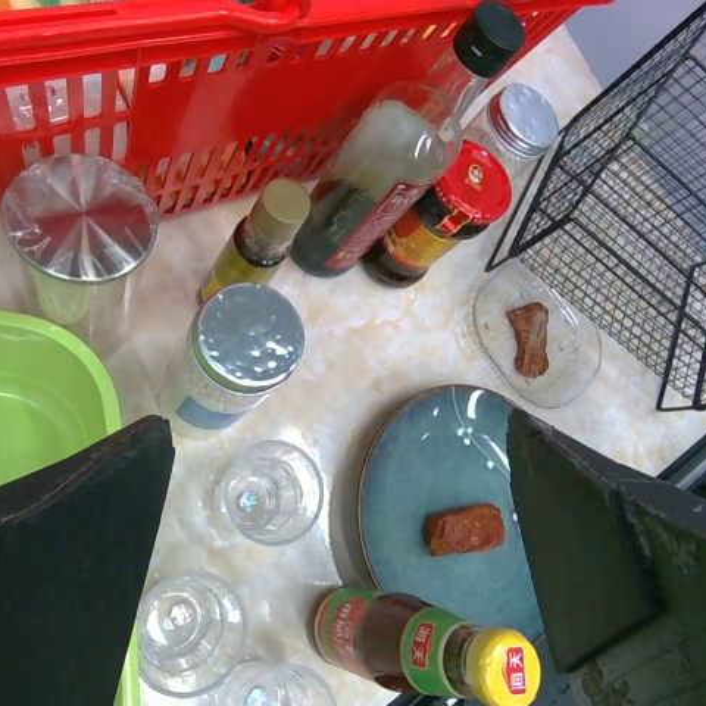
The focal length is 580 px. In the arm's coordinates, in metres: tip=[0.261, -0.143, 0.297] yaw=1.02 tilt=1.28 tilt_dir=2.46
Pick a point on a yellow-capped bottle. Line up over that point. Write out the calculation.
Yellow-capped bottle: pixel (437, 647)
Spot straight below the gripper: (183, 523)
Offset right in the picture ≈ 0.107 m
Offset up in the picture ≈ -0.067 m
Picture right, in the arm's axes = (cos(yaw), sin(yaw)) = (cos(1.02), sin(1.02)) = (0.523, 0.852)
Picture up, in the arm's axes = (-sin(yaw), cos(yaw)) = (-0.852, 0.523)
Move = offset right × picture right + offset up × picture up = 0.107 × (0.523, 0.852) + (-0.067) × (-0.852, 0.523) = (0.113, 0.056) m
New position = tip + move = (0.261, -0.143) + (0.113, 0.056) = (0.374, -0.087) m
Distance to move = √(0.113² + 0.056²) = 0.126 m
Lined up to begin with (within 0.02 m)? 0.126 ≥ 0.02, so no
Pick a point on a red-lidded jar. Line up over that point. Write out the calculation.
Red-lidded jar: pixel (465, 184)
Spot straight below the gripper: (183, 523)
Offset right in the picture ≈ 0.154 m
Offset up in the picture ≈ 0.224 m
Picture right, in the arm's axes = (cos(yaw), sin(yaw)) = (cos(1.02), sin(1.02)) = (0.523, 0.852)
Picture up, in the arm's axes = (-sin(yaw), cos(yaw)) = (-0.852, 0.523)
Move = offset right × picture right + offset up × picture up = 0.154 × (0.523, 0.852) + 0.224 × (-0.852, 0.523) = (-0.110, 0.248) m
New position = tip + move = (0.261, -0.143) + (-0.110, 0.248) = (0.151, 0.105) m
Distance to move = √((-0.110)² + 0.248²) = 0.271 m
Lined up to begin with (within 0.02 m)? 0.271 ≥ 0.02, so no
